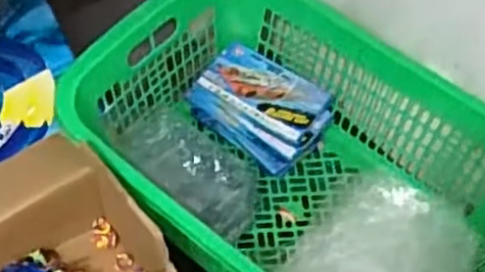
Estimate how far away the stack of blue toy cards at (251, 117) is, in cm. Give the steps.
Opposite edges: (208, 64), (315, 145)
Actual size ≈ 18.9 cm
Size in the image = sqrt((315 - 208)^2 + (145 - 64)^2) = 134 px
Focal length ≈ 710 px
Distance = focal length * actual size / size in the image = 710 * 18.9 / 134 = 100.1 cm
